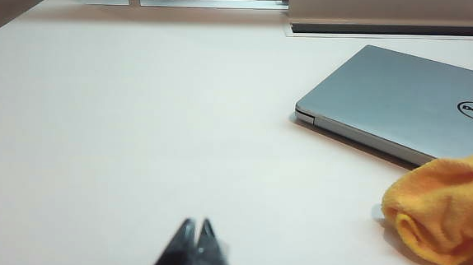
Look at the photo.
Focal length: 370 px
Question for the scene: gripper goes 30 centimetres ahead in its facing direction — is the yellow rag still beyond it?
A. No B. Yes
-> A
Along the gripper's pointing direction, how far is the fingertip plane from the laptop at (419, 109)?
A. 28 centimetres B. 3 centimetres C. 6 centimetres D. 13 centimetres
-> A
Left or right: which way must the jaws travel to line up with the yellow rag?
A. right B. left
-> A
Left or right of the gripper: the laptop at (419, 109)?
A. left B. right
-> B
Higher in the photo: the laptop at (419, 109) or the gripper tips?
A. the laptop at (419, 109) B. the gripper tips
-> A
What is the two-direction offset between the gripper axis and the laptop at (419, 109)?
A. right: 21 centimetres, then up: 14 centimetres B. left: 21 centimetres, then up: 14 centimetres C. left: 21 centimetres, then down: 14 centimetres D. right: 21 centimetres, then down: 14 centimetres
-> D
